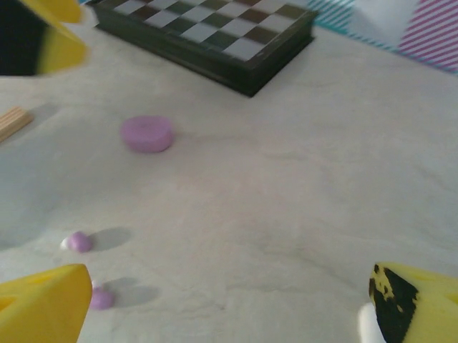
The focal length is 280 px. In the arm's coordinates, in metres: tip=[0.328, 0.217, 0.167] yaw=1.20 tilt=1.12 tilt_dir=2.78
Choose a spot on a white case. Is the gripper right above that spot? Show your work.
White case: at (366, 327)
Spot straight below the gripper: (235, 340)
Offset right in the picture ≈ 0.095 m
Offset up in the picture ≈ 0.005 m
Picture right, in the arm's axes = (cos(yaw), sin(yaw)) = (cos(1.20), sin(1.20)) = (0.362, 0.932)
Picture up, in the arm's axes = (-sin(yaw), cos(yaw)) = (-0.932, 0.362)
Move = offset right · picture right + offset up · picture up = 0.095 · (0.362, 0.932) + 0.005 · (-0.932, 0.362) = (0.030, 0.090) m
New position = tip + move = (0.328, 0.217) + (0.030, 0.090) = (0.358, 0.307) m
Distance to move = √(0.030² + 0.090²) = 0.095 m
Lined up (within 0.02 m)? 0.095 ≥ 0.02, so no
